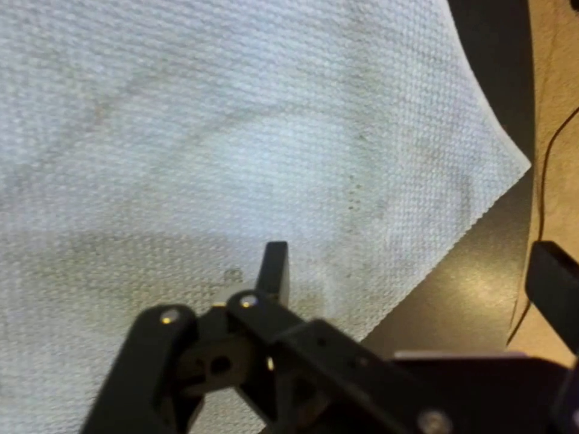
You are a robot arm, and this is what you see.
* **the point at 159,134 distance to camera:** 0.222 meters
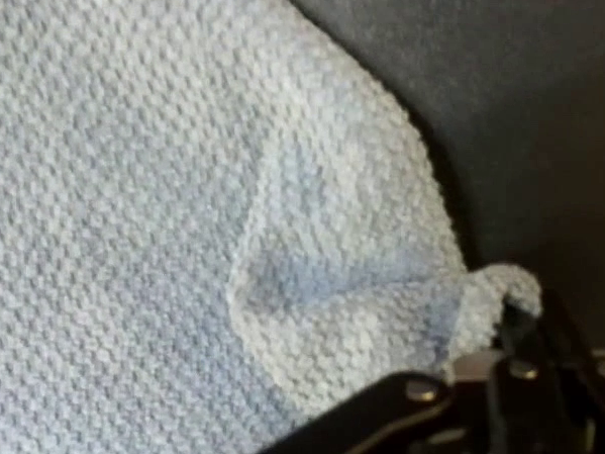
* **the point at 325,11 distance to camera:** 0.198 meters
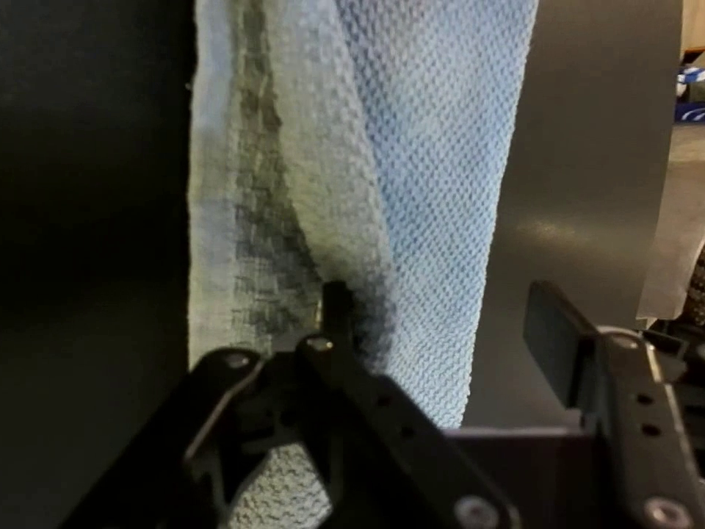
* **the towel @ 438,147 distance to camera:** 0.213 meters
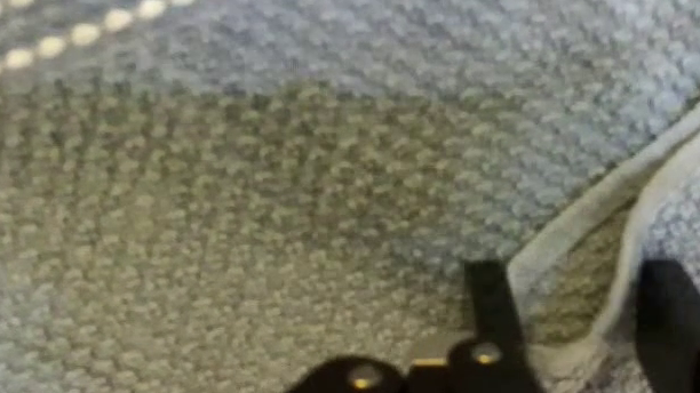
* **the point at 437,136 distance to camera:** 0.153 meters
